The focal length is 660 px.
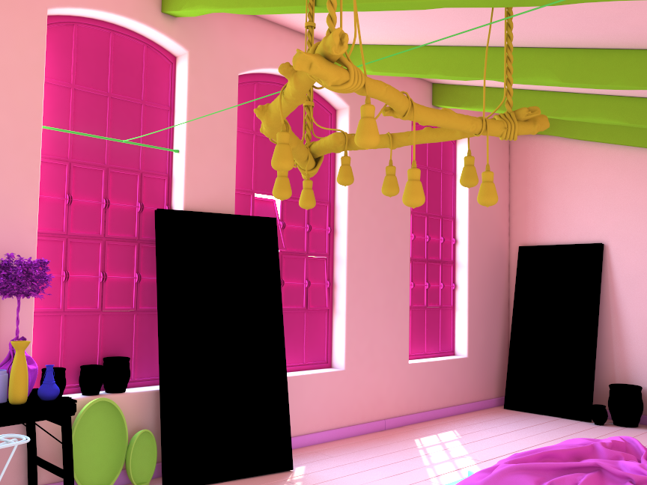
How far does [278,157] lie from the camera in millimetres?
2872

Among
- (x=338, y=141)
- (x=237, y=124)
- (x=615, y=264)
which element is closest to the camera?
(x=338, y=141)

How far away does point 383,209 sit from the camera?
752cm

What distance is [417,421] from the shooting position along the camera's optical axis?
7795mm

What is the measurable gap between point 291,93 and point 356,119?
4.49 m

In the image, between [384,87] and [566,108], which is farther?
[566,108]

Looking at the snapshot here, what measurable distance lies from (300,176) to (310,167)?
2862 millimetres

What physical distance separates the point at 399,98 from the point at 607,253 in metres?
6.53

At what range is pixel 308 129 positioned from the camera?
415 centimetres

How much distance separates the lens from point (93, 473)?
4.91 meters

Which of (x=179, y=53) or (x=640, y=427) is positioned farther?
(x=640, y=427)

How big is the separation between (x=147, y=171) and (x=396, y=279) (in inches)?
128

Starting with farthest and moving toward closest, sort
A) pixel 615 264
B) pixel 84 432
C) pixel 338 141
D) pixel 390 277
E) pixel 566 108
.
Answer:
pixel 615 264 > pixel 390 277 > pixel 566 108 > pixel 84 432 > pixel 338 141

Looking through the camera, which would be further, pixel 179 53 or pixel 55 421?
pixel 179 53

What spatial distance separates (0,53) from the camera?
4.63 meters

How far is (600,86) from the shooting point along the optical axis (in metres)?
4.96

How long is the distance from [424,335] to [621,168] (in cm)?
325

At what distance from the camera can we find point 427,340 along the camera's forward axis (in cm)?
840

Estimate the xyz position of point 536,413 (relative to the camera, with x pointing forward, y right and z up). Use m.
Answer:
(8.55, 2.73, -2.19)

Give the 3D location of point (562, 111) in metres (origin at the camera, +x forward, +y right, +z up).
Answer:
(7.05, 2.52, 1.38)

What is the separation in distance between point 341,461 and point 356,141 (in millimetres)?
4144

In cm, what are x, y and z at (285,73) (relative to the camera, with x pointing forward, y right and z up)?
(272, -16, 69)

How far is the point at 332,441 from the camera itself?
675 centimetres
